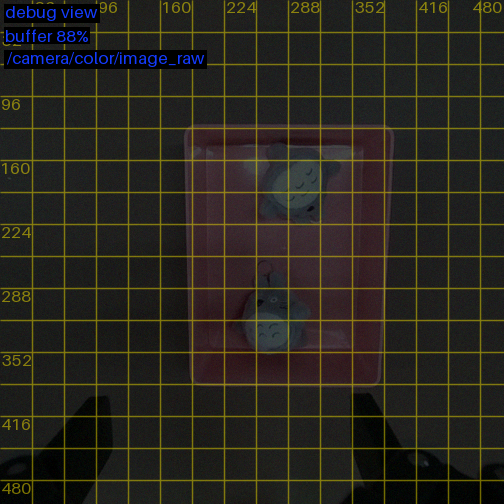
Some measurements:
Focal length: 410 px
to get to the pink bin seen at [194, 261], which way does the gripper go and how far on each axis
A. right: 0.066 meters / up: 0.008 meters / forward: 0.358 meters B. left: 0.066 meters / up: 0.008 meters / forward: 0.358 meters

B.

